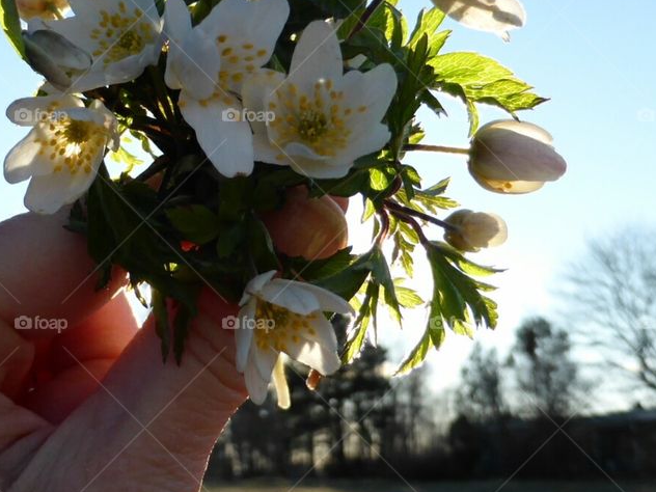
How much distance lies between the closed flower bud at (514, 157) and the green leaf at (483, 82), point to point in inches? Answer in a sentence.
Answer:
Measured point to point, the closed flower bud at (514, 157) and the green leaf at (483, 82) are 0.8 inches apart.
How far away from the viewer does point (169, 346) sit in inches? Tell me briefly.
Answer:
The camera sees point (169, 346) at a depth of 10.3 inches.
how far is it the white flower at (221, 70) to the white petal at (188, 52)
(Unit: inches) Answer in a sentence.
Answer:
Taking depth into account, the white flower at (221, 70) and the white petal at (188, 52) are 0.5 inches apart.
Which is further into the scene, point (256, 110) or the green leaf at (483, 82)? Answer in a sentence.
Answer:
Between point (256, 110) and the green leaf at (483, 82), the more distant from the lens is the green leaf at (483, 82).
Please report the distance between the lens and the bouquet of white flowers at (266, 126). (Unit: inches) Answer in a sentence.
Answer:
From the viewpoint of this photo, the bouquet of white flowers at (266, 126) is 9.4 inches away.
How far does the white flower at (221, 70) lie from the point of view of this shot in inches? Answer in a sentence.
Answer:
The z-distance from the camera to the white flower at (221, 70) is 9.4 inches.
